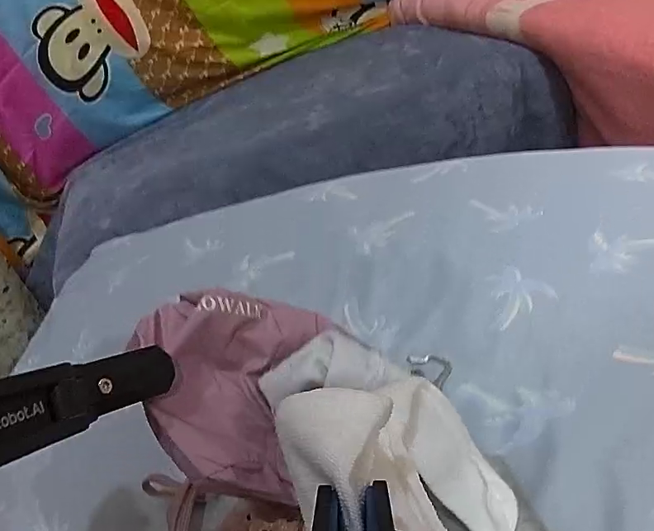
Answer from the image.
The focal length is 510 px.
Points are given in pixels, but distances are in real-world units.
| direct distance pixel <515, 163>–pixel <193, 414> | 0.31m |
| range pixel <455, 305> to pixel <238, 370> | 0.14m |
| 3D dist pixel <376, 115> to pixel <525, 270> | 0.38m |
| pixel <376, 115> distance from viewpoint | 0.61m |
